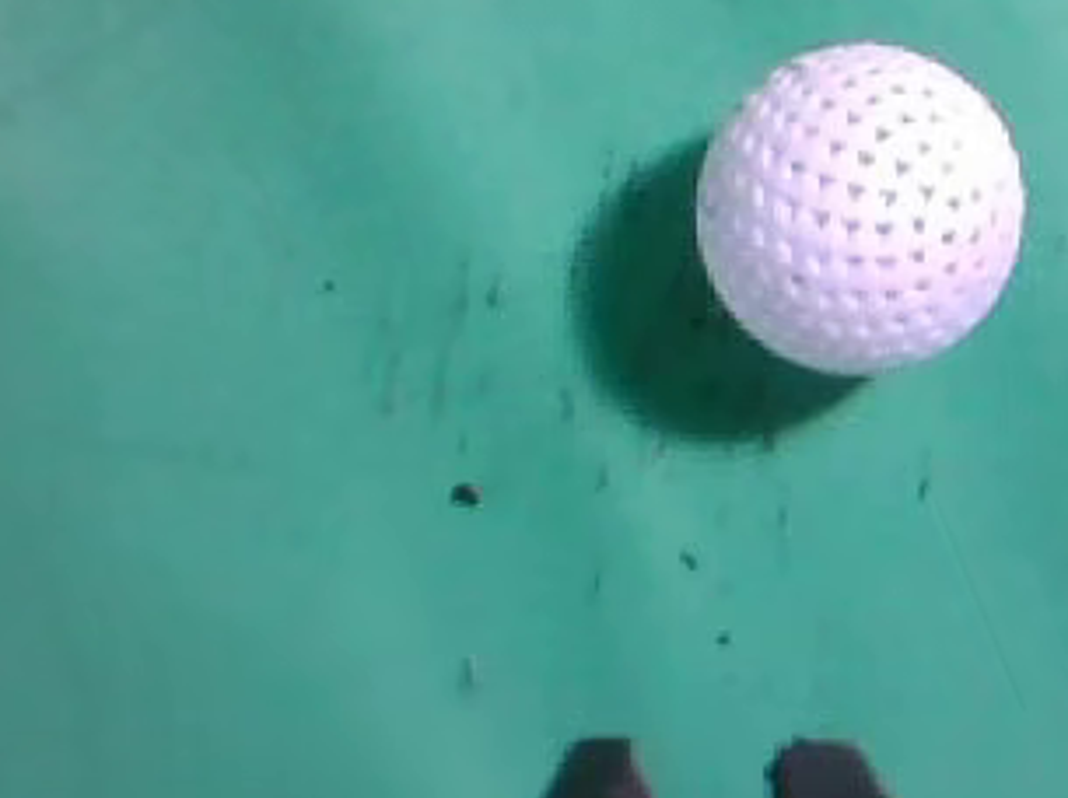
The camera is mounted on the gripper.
**Question:** What's the minimum gripper opening that fits around the ball?
**Answer:** 41 mm

